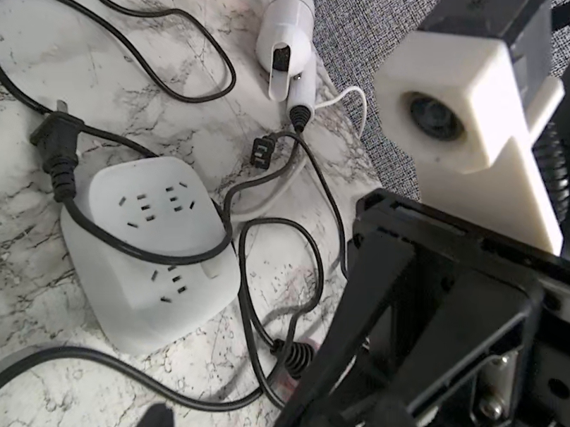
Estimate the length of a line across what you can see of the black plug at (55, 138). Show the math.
Actual size ≈ 4.3 cm
Edge pixels: (50, 181), (60, 101)
Size in pixels = sqrt((60 - 50)^2 + (181 - 101)^2) = 81 px
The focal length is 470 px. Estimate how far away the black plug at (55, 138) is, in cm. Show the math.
Distance = focal length * actual size / size in pixels = 470 * 4.3 / 81 = 25.0 cm
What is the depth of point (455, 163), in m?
0.131
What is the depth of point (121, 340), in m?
0.237
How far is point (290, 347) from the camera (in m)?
0.329
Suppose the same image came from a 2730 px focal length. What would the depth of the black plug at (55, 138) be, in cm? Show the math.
Distance = focal length * actual size / size in pixels = 2730 * 4.3 / 81 = 144.9 cm
